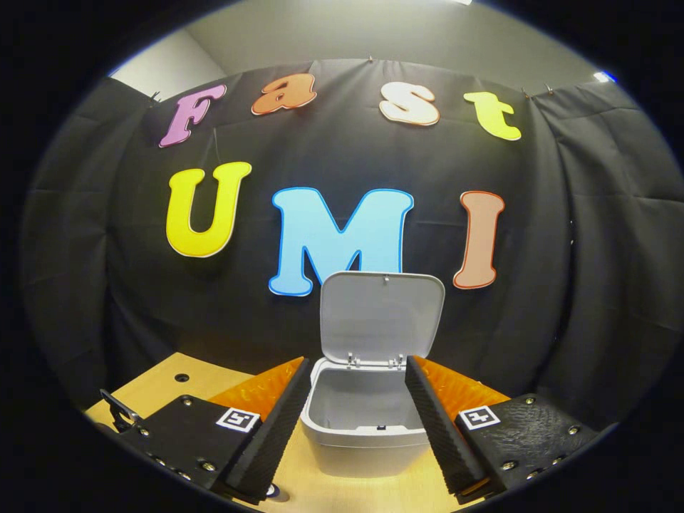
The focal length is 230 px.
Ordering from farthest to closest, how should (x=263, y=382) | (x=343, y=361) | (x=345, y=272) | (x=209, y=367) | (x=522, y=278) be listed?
(x=209, y=367), (x=522, y=278), (x=343, y=361), (x=345, y=272), (x=263, y=382)

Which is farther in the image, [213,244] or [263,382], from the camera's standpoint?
[213,244]

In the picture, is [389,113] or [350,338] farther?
[389,113]

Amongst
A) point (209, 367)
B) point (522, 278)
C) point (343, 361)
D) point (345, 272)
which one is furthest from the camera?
point (209, 367)

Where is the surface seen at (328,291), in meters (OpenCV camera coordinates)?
(-0.020, 0.056, 0.325)

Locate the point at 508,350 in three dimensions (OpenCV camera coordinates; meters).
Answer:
(0.536, 0.344, 0.532)

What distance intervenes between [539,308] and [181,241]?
1.126m

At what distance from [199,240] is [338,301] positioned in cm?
46.5

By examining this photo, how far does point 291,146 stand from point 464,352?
83.5 centimetres

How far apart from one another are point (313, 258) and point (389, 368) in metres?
0.321

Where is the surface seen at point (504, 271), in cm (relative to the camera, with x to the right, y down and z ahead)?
(46.2, 4.4, 52.7)

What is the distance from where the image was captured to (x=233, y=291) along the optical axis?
56.2cm

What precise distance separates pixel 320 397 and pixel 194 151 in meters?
0.847

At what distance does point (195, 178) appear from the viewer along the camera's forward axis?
0.546 meters

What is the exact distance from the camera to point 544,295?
49.3cm

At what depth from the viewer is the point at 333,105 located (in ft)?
1.761

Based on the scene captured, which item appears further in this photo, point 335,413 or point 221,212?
point 221,212

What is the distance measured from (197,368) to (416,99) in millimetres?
1228

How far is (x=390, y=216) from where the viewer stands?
0.522 meters

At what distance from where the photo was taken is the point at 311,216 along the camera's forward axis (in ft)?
1.746

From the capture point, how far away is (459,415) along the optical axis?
57 mm

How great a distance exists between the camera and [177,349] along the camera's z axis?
0.586m

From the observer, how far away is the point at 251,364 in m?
0.583
